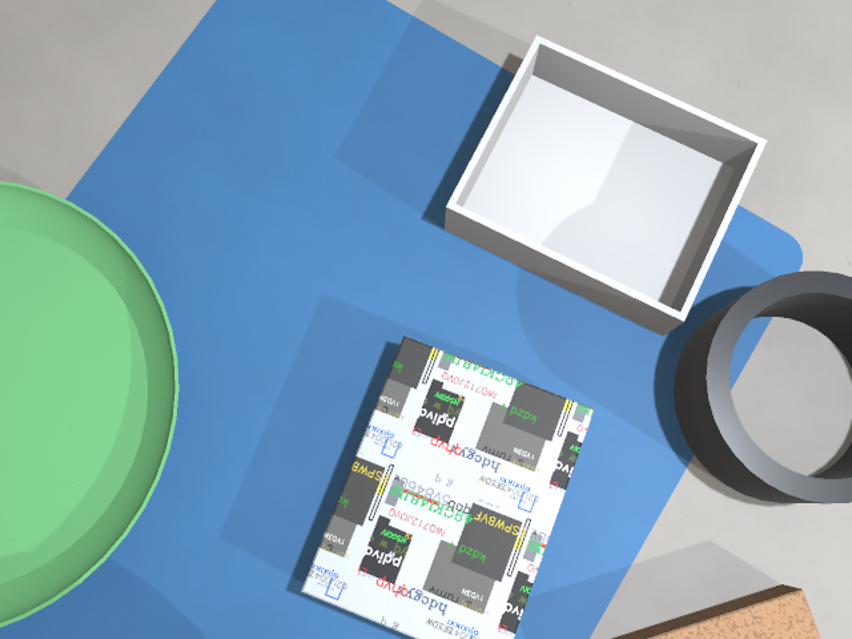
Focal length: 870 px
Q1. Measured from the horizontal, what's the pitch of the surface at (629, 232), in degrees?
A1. 0

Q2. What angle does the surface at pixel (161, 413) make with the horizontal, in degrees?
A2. 38

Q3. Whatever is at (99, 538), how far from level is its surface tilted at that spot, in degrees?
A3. 36

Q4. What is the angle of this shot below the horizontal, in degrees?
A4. 78

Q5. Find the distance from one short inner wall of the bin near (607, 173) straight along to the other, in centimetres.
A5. 10.8

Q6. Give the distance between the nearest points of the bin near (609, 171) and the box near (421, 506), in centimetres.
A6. 5.0

